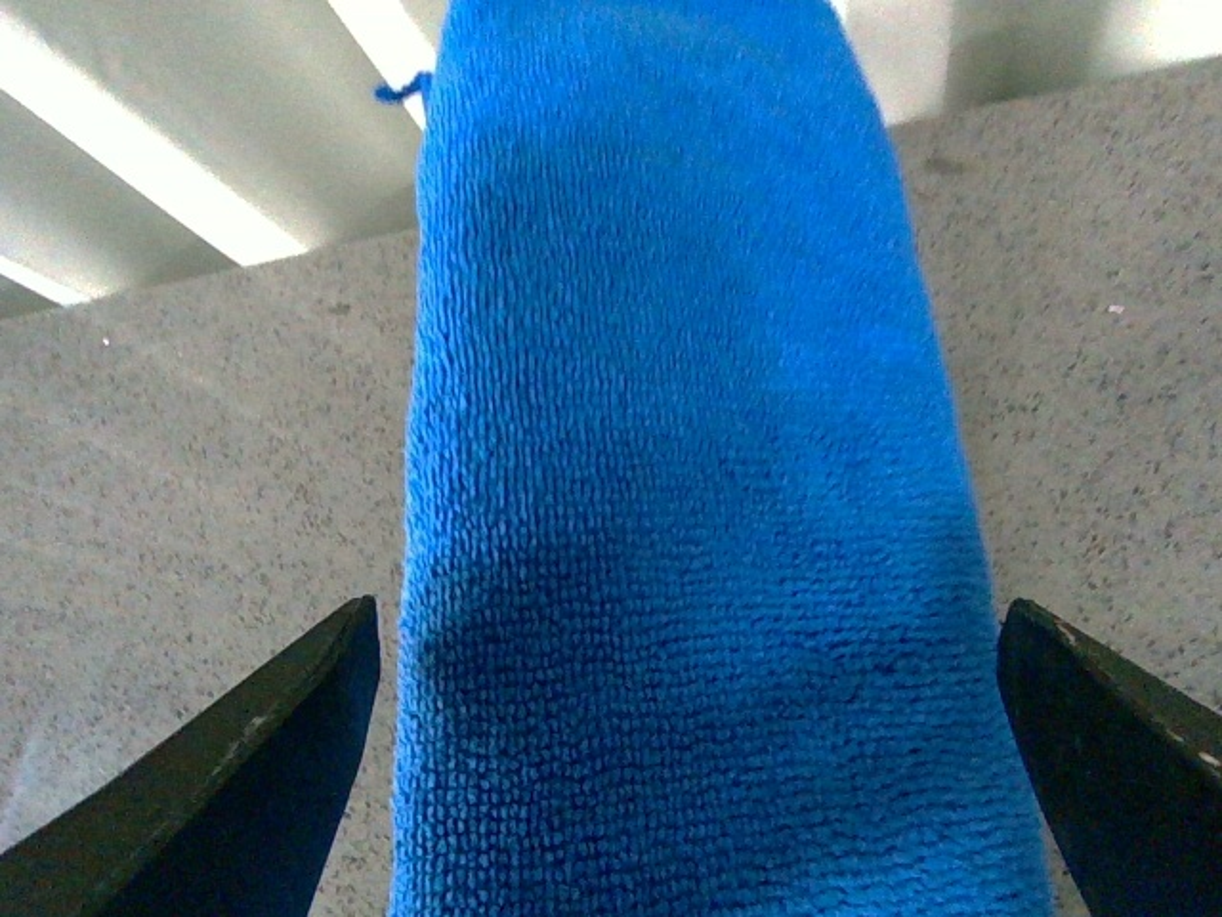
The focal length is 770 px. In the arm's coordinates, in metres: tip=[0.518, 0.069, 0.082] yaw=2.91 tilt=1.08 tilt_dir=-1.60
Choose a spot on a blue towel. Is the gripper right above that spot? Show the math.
Blue towel: at (669, 440)
Where the gripper would land: (686, 643)
Error right in the image ~ -0.001 m
Error up in the image ~ 0.032 m
Image right, in the arm's axes = (cos(yaw), sin(yaw)) = (cos(2.91), sin(2.91)) = (-0.973, 0.230)
Image up, in the arm's axes = (-sin(yaw), cos(yaw)) = (-0.230, -0.973)
Move = error right * image right + error up * image up = -0.001 * (-0.973, 0.230) + 0.032 * (-0.230, -0.973) = (-0.006, -0.031) m
Goal = tip + move = (0.518, 0.069) + (-0.006, -0.031) = (0.512, 0.038) m
Distance to move = sqrt((-0.006)**2 + (-0.031)**2) = 0.032 m
Lined up (within 0.02 m)? 0.032 >= 0.02, so no
